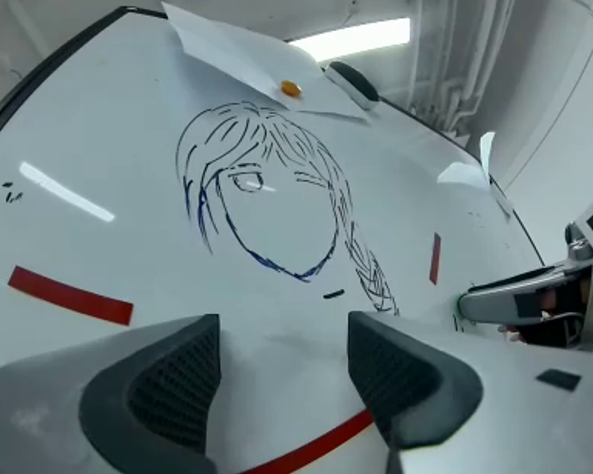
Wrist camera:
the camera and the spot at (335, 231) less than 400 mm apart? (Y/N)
Y.
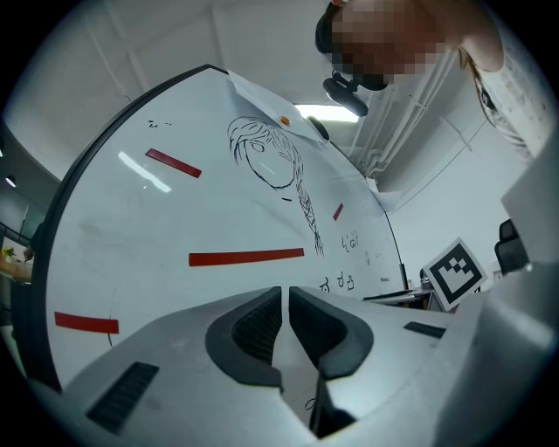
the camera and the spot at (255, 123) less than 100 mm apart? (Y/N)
N.
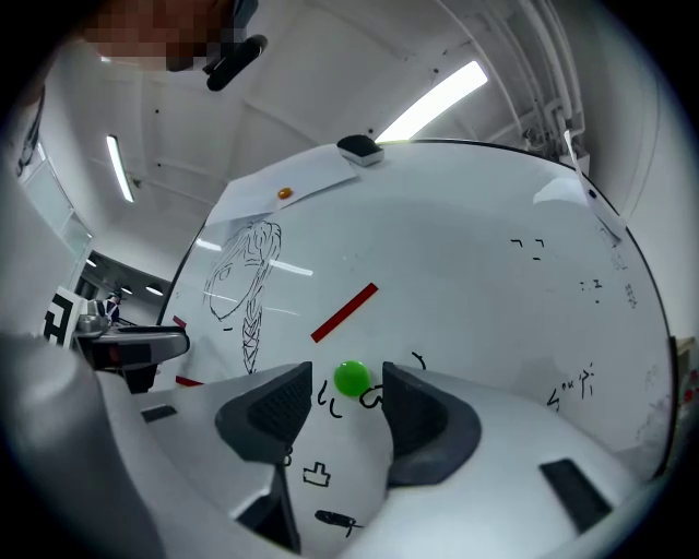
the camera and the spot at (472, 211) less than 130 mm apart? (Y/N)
N.
